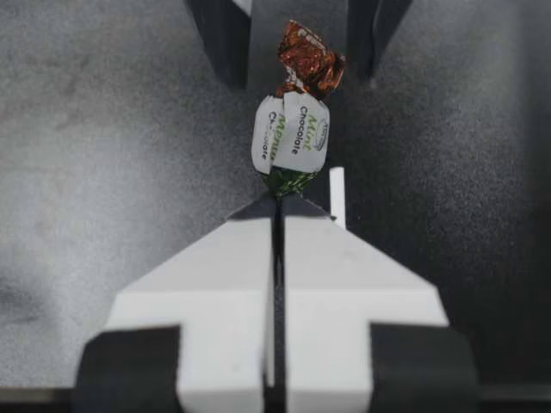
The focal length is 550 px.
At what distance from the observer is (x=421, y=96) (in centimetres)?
37.4

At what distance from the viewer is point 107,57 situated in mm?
398

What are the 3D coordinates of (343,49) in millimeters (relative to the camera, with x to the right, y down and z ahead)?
(50, -116, 384)

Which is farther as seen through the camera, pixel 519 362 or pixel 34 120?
pixel 34 120

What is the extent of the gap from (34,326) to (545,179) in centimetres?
34.5

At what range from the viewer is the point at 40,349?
0.351 m

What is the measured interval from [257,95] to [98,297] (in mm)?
173

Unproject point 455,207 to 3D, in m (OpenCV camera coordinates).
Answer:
(0.118, -0.004, 0.354)

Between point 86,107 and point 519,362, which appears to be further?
point 86,107

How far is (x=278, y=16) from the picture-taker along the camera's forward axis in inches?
15.59

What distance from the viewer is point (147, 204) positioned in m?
0.369

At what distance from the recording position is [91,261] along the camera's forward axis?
362 millimetres

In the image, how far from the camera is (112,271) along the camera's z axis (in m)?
0.359

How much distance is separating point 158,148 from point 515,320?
25.6 centimetres

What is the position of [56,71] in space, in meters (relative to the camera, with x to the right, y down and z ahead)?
(-0.157, -0.104, 0.398)

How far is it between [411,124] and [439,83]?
0.117ft

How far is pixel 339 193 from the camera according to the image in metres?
0.362

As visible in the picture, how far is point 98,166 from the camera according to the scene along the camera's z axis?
14.87 inches

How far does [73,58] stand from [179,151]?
4.35 inches

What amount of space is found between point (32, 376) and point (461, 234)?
0.288 meters
